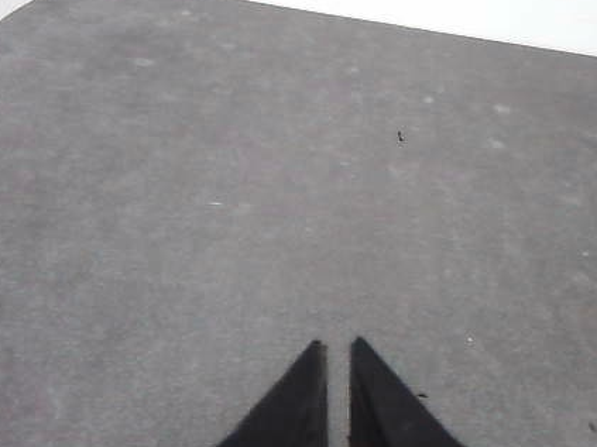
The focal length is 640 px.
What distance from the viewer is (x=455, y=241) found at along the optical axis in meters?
0.37

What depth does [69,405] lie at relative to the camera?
0.818ft

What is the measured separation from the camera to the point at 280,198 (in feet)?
1.26

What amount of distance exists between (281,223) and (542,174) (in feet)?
0.68

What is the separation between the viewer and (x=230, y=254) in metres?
0.33

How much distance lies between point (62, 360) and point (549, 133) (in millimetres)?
406

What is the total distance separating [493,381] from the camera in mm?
282

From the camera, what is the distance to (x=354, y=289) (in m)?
0.32

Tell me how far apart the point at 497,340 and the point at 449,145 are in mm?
203

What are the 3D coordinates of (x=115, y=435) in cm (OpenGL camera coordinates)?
(-6.6, -7.7, -24.1)

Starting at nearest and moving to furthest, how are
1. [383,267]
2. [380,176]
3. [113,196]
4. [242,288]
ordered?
1. [242,288]
2. [383,267]
3. [113,196]
4. [380,176]

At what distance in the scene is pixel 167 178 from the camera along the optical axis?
0.39m

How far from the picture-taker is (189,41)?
576 mm

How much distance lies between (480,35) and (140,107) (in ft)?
1.35

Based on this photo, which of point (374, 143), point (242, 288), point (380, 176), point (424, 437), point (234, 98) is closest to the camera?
point (424, 437)

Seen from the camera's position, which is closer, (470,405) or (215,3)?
(470,405)

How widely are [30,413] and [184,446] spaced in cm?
5.8

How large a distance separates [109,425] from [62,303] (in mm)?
70

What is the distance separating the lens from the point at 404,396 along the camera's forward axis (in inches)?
3.85

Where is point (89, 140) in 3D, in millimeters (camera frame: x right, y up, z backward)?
(-131, 53, -412)

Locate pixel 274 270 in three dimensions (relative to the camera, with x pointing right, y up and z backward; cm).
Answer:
(-1.2, -2.4, -32.8)

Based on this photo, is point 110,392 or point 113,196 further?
point 113,196

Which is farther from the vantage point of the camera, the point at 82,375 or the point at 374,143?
the point at 374,143
